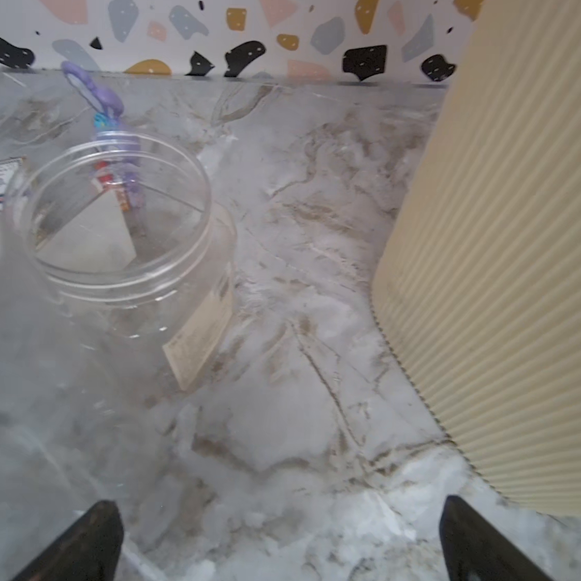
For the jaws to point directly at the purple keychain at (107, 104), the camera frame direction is up.
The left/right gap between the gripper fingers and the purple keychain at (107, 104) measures 11.0 centimeters left.
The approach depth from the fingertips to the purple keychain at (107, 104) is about 19.4 centimeters.
